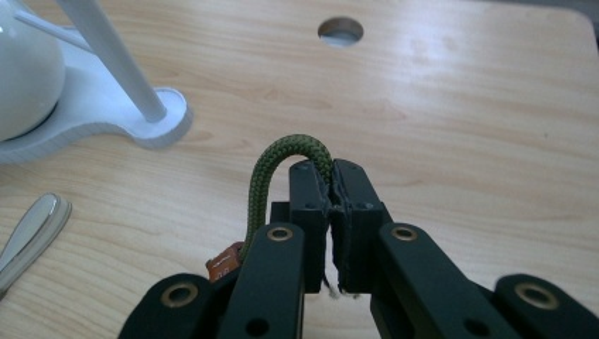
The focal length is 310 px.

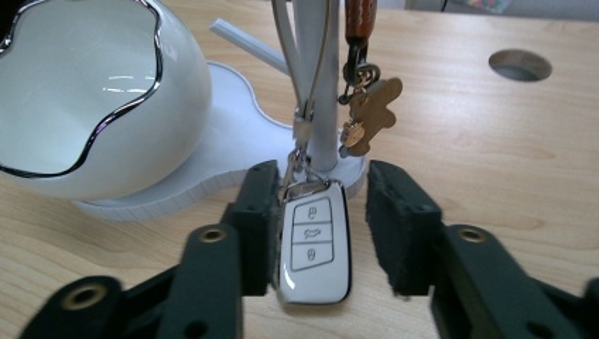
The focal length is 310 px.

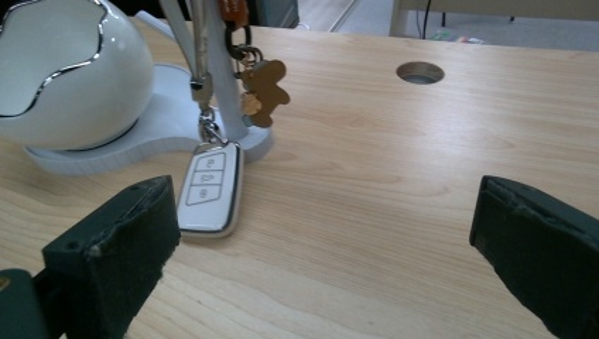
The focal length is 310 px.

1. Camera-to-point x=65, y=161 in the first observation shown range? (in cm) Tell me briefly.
Maybe 27.1 centimeters.
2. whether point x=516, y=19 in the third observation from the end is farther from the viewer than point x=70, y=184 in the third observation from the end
yes
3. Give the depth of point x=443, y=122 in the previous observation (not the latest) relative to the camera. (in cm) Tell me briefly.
Point x=443, y=122 in the previous observation (not the latest) sits about 23.7 centimeters away.
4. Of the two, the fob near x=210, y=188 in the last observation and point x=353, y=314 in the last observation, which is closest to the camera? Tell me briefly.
Point x=353, y=314 in the last observation is closer.
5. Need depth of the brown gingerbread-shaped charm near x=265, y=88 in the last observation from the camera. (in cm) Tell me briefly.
The camera is 22.9 centimeters from the brown gingerbread-shaped charm near x=265, y=88 in the last observation.
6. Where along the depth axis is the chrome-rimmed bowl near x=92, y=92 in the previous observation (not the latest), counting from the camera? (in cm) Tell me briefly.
Around 22.3 centimeters.
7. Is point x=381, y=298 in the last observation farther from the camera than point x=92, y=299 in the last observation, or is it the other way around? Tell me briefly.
That would be point x=381, y=298 in the last observation.
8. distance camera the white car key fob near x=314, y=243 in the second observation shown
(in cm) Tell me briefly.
That's 16.0 centimeters.
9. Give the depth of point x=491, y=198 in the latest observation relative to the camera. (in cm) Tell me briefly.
Depth: 8.1 centimeters.
